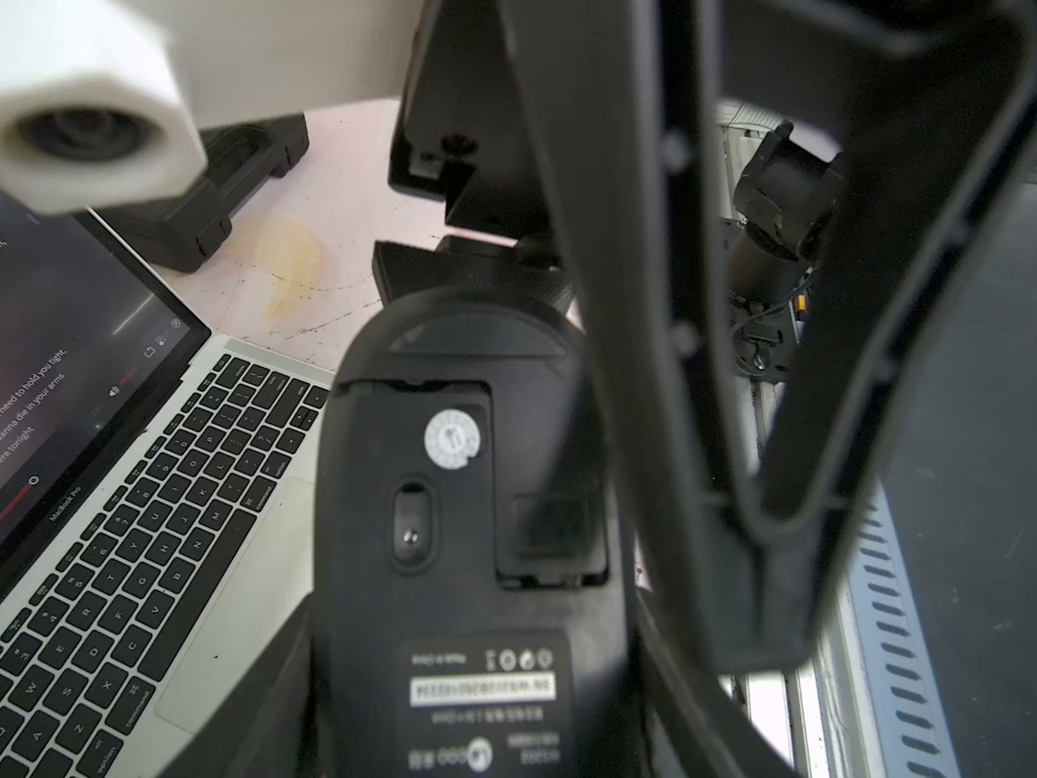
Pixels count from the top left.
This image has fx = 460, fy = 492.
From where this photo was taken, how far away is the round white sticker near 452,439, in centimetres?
8.4 cm.
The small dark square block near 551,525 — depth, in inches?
3.2 in.
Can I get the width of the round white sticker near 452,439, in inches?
0.4 in.
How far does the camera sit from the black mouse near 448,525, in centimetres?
7.9 cm.
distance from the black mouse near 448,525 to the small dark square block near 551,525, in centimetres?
1.8 cm.
